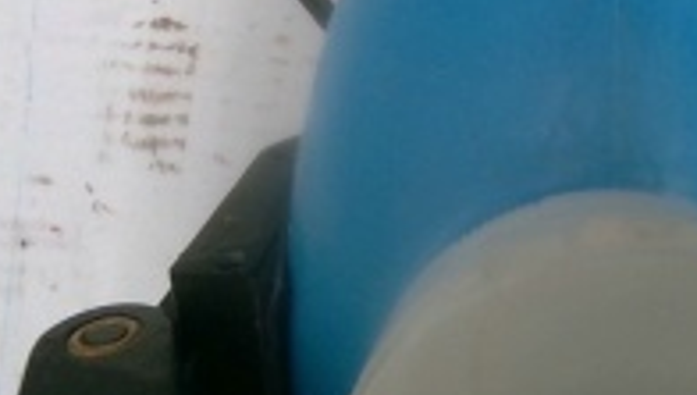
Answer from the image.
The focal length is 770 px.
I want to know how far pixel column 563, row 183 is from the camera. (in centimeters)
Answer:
Estimated at 6.1 centimeters.
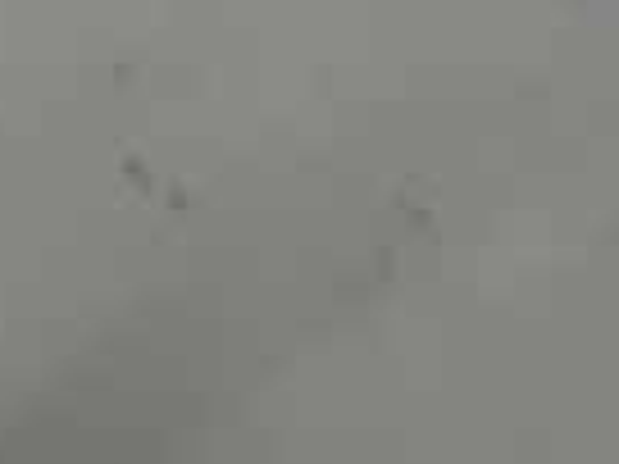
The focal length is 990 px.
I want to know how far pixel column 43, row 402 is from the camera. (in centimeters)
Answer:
Estimated at 19.1 centimeters.
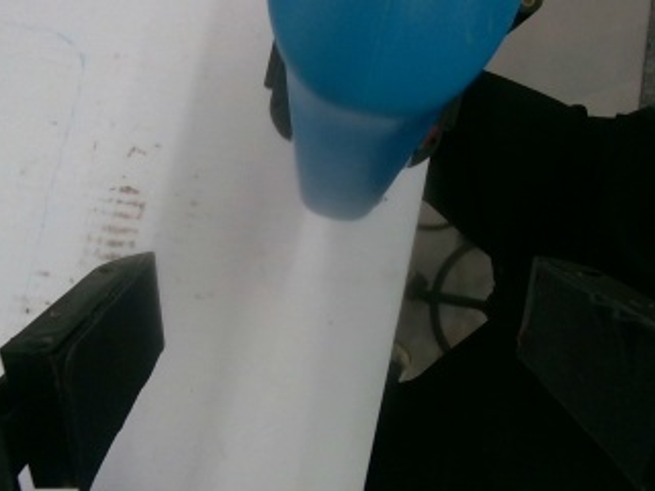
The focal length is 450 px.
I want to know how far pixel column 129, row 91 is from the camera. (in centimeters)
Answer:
Estimated at 36.1 centimeters.
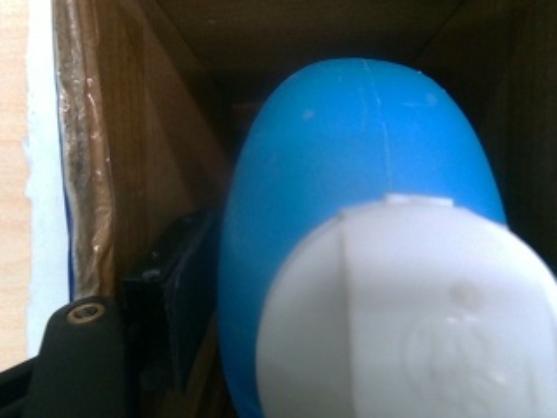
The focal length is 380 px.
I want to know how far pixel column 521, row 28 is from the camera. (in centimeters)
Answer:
Estimated at 8.6 centimeters.
